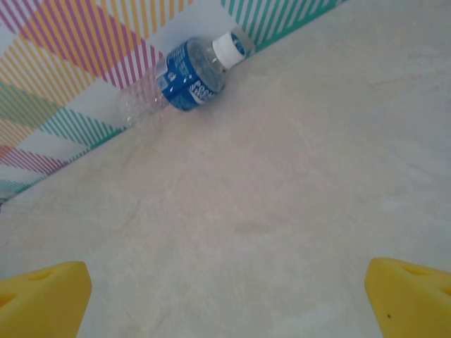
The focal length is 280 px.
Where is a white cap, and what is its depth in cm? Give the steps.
Position in the image: (227, 47)
Endpoints: (220, 36), (237, 63)
Size in the image = √((237 - 220)² + (63 - 36)²) = 32 px
Physical size ≈ 3.0 cm
Depth = focal length × physical size / size in the image = 280 × 3.0 / 32 = 26.2 cm
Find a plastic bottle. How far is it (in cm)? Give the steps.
Position in the image: (187, 77)
Endpoints: (166, 56), (198, 105)
Size in the image = √((198 - 166)² + (105 - 56)²) = 59 px
Physical size ≈ 5.9 cm
Depth = focal length × physical size / size in the image = 280 × 5.9 / 59 = 28.0 cm
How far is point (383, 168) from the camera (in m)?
0.20
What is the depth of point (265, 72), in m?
0.29
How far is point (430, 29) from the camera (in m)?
0.20
